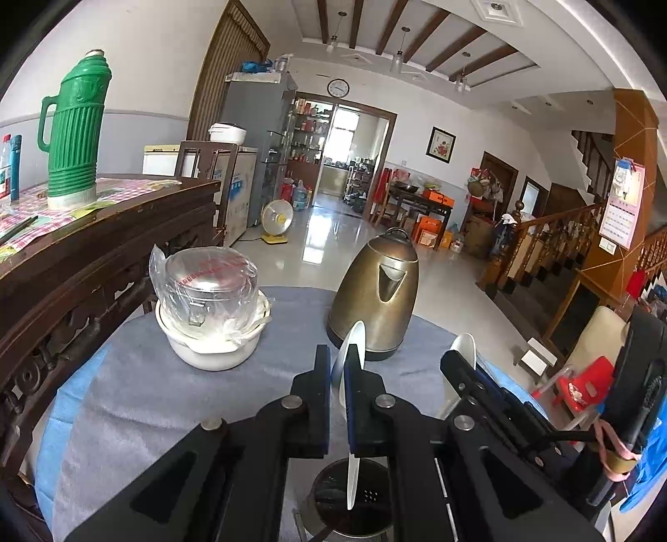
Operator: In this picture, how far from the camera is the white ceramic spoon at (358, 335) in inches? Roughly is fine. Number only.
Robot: 6
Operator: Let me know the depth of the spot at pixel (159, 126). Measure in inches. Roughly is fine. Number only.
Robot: 51
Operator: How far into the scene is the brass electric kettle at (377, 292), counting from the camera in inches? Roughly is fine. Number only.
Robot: 17
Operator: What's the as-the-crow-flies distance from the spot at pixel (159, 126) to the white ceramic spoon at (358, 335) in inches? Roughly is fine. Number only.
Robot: 84
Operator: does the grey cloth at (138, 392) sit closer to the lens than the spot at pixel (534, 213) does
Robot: yes
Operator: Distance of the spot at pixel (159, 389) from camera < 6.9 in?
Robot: no
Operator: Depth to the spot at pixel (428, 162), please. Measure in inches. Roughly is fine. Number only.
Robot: 153
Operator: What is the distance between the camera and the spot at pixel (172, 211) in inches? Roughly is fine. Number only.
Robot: 19
